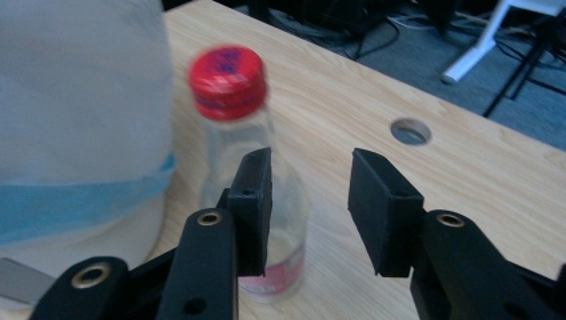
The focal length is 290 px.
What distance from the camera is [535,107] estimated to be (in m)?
1.23

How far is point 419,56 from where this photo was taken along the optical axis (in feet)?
4.99

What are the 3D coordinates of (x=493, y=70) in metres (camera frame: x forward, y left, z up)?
(1.418, -1.045, 0.449)

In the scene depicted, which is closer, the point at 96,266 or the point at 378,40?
the point at 96,266

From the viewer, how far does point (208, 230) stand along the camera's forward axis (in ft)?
0.22

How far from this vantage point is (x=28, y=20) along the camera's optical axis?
118 mm

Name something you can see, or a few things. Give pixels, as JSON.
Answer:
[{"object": "bottle", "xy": [230, 120]}]

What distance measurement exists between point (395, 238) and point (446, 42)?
1.88 m

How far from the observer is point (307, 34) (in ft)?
5.33

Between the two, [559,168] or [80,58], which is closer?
[80,58]

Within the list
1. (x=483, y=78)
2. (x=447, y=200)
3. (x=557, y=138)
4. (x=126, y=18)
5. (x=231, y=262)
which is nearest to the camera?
(x=231, y=262)

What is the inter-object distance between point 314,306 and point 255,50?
41.4 cm

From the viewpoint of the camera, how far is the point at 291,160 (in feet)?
1.12

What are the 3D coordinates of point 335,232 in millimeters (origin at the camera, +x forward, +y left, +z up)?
(283, -53, -70)

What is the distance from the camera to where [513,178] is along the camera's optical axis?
1.027 feet

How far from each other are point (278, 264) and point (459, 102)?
4.582ft

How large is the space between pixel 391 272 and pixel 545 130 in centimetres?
148.4

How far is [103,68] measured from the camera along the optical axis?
16.0 centimetres
